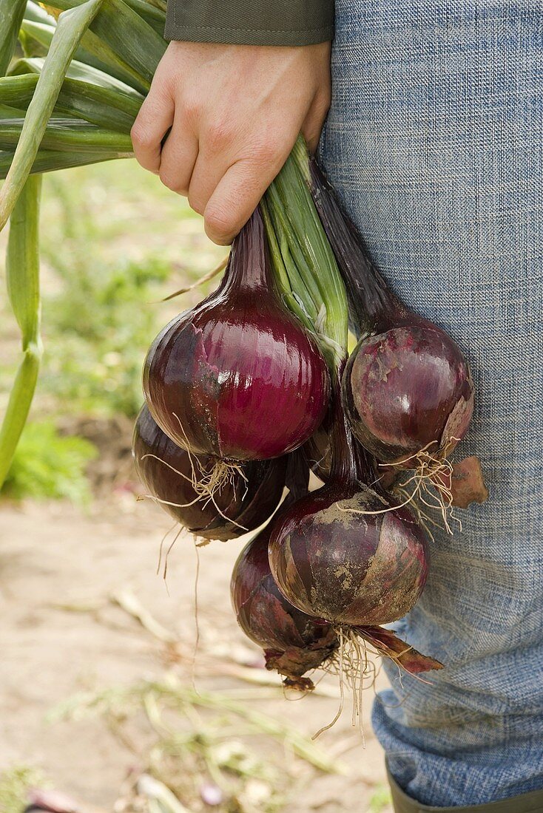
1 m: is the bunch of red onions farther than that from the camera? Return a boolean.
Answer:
False
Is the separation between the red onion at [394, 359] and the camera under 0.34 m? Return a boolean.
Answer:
False
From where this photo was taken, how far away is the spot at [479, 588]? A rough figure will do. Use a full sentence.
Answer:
Seen from the camera, the spot at [479, 588] lies at a depth of 0.68 m.
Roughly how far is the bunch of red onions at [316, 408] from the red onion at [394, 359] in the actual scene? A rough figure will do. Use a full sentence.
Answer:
The estimated distance from the red onion at [394, 359] to the bunch of red onions at [316, 408] is 0.04 m.
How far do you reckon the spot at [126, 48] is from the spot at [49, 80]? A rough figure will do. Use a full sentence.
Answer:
Measured in 3D, the distance from the spot at [126, 48] to the spot at [49, 80] is 0.07 m.
